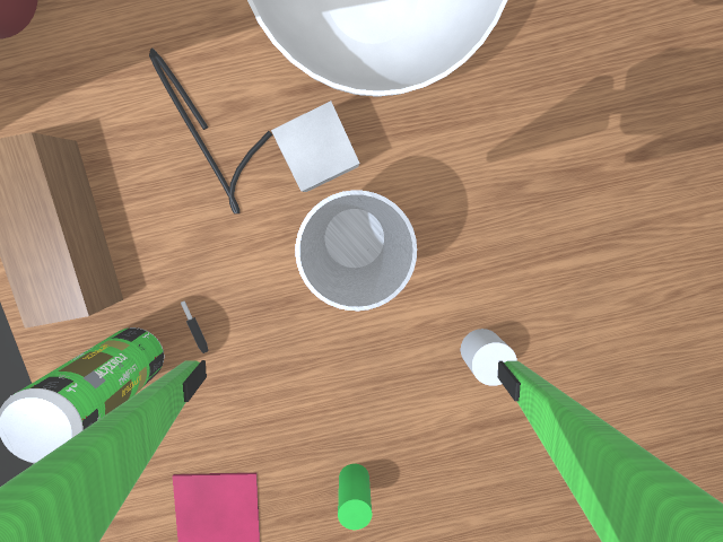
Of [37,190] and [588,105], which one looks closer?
[37,190]

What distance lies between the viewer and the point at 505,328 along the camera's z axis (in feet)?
1.349

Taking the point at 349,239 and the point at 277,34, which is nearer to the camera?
the point at 277,34

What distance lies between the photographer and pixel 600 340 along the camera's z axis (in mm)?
416

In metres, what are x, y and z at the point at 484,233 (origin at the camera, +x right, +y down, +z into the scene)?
(0.112, -0.035, 0.394)

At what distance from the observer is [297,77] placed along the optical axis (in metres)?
0.366

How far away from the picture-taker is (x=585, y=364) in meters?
0.420

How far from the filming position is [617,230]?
0.398 metres

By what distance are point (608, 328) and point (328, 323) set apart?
0.269 m

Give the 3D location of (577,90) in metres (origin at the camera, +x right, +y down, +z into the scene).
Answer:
(0.188, -0.157, 0.375)

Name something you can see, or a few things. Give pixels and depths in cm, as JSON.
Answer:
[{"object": "block", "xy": [315, 147], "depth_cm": 32.8}, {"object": "cylinder", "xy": [485, 355], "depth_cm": 37.4}, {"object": "can", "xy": [79, 393], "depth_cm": 28.5}, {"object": "plug", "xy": [196, 330], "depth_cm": 39.4}, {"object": "cup", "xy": [356, 250], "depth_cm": 38.9}]

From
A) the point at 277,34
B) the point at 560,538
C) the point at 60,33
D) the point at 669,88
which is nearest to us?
the point at 277,34

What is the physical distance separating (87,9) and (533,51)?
37.2 cm

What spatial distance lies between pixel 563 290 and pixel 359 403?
22.2 cm

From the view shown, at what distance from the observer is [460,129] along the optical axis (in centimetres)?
37.7

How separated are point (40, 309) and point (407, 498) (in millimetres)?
376

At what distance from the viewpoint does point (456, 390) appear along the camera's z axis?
42.1cm

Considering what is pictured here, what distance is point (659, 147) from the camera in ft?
1.264
